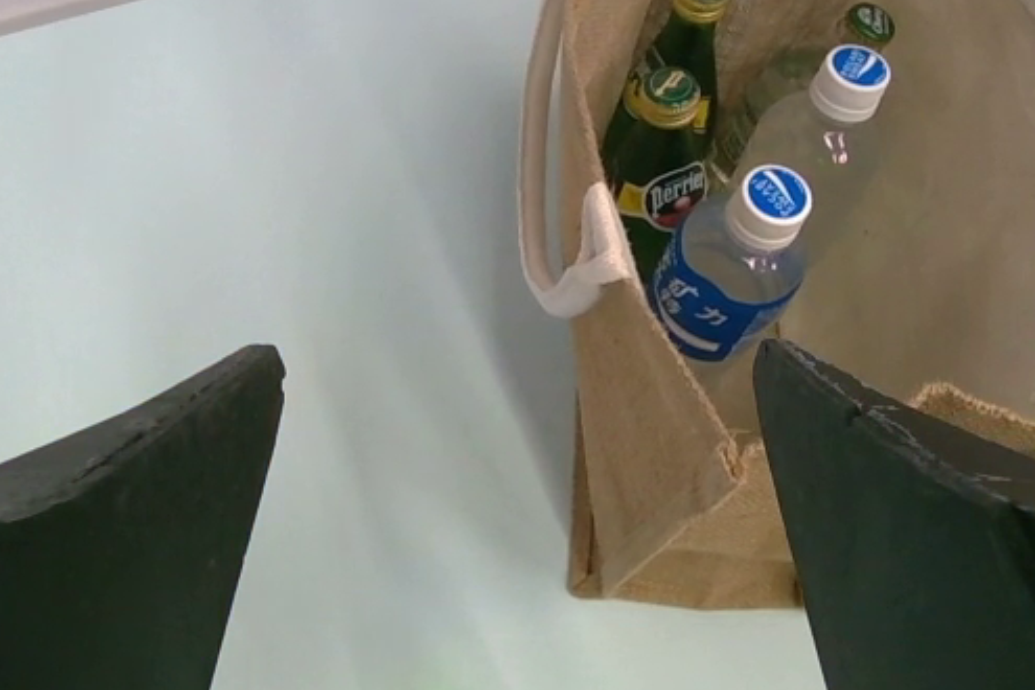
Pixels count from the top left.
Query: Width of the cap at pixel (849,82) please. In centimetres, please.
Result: 3.0 cm.
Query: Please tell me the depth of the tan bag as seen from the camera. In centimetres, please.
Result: 37.6 cm.
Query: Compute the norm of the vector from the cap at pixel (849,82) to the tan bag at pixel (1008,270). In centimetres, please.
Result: 11.6 cm.
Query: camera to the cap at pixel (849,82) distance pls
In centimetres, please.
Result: 36.4 cm.
